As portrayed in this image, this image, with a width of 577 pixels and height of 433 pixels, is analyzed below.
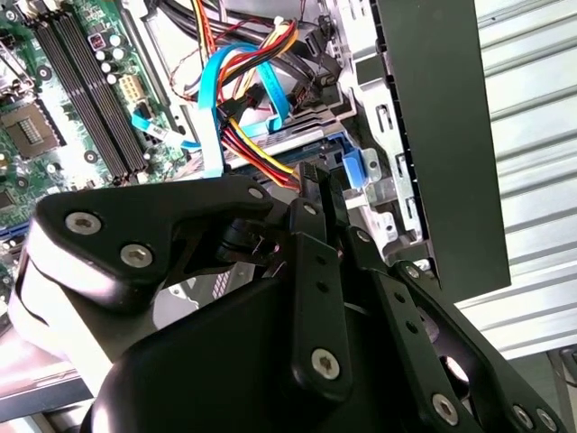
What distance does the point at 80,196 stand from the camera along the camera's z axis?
77 millimetres

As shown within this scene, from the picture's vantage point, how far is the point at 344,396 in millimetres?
62

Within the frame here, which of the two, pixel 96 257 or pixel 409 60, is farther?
pixel 409 60

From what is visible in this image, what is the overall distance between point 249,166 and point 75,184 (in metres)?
0.227

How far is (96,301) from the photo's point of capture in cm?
6.9

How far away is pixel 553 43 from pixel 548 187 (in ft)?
0.429

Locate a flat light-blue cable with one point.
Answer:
(212,100)

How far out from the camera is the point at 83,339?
0.067 meters

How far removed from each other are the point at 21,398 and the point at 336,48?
313mm

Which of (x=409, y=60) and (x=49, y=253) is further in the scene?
(x=409, y=60)

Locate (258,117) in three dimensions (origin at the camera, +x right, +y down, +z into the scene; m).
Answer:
(-0.025, -0.082, 0.302)

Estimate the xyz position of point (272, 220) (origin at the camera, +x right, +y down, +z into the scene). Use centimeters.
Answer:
(-0.5, 0.2, 11.5)

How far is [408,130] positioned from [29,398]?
0.265 metres

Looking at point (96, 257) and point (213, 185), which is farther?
point (213, 185)

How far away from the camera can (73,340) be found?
0.224ft

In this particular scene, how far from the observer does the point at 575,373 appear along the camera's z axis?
554mm

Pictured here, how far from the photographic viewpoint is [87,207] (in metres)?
0.075

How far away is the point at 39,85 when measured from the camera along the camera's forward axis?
29.5cm
